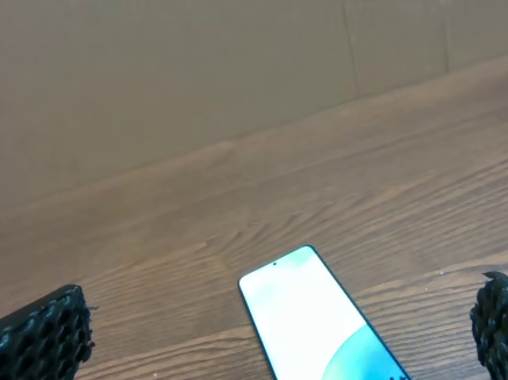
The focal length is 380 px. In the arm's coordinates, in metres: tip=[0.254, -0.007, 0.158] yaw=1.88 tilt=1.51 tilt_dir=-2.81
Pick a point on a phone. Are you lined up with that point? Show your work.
Phone: at (322, 344)
Spot straight below the gripper: below the image
Gap right in the image ≈ -0.006 m
Gap up in the image ≈ 0.100 m
Image right, in the arm's axes = (cos(yaw), sin(yaw)) = (cos(1.88), sin(1.88)) = (-0.304, 0.953)
Image up, in the arm's axes = (-sin(yaw), cos(yaw)) = (-0.953, -0.304)
Move = gap right × image right + gap up × image up = -0.006 × (-0.304, 0.953) + 0.100 × (-0.953, -0.304) = (-0.093, -0.036) m
Goal = tip + move = (0.254, -0.007) + (-0.093, -0.036) = (0.161, -0.043) m
Distance to move = √((-0.093)² + (-0.036)²) = 0.100 m
Lined up (within 0.02 m)? 0.100 ≥ 0.02, so no
